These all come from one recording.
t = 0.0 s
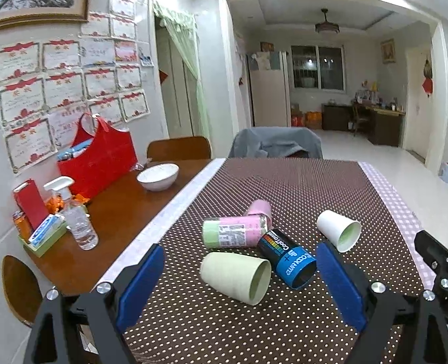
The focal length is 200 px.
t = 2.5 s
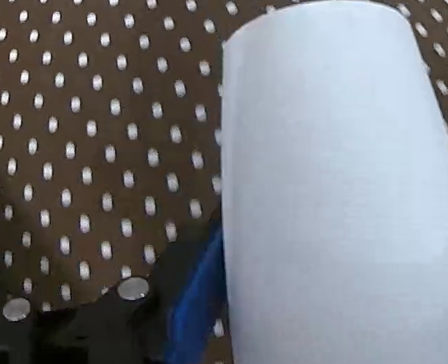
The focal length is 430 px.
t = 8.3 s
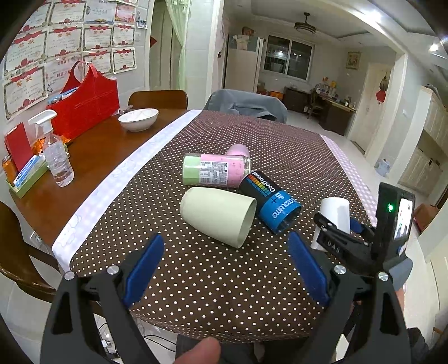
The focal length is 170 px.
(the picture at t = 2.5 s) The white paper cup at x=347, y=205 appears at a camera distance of 8.3 cm.
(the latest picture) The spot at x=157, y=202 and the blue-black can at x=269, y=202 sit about 20.5 cm from each other.
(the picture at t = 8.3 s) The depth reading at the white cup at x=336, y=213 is 22.0 cm.
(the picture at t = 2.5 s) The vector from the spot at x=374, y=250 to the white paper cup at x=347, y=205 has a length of 1.1 cm.
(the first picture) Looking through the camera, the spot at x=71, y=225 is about 43.9 cm away.
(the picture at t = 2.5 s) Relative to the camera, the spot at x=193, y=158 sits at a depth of 13.1 cm.
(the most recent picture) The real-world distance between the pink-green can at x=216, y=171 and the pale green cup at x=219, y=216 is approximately 12.0 cm.
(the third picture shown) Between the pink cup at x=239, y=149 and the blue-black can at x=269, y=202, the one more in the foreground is the blue-black can.
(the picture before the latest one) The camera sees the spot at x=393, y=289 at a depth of 7.7 cm.
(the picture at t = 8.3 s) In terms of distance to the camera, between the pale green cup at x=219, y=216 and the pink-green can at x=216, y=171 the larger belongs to the pink-green can.
